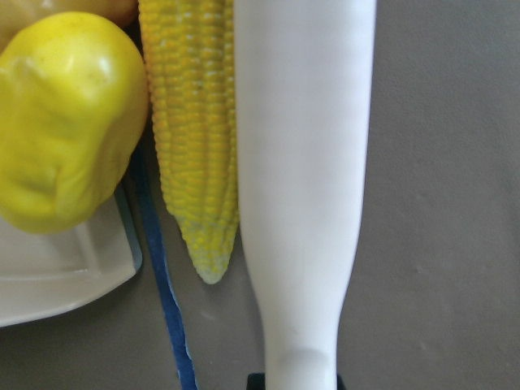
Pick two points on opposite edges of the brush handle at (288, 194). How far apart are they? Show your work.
Real size ≈ 3.3 cm
Endpoints: (240, 194), (361, 194)
Size in the image = 361 − 240 = 121 px
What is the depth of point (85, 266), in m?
0.208
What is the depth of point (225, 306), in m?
0.202
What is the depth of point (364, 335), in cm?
19.3
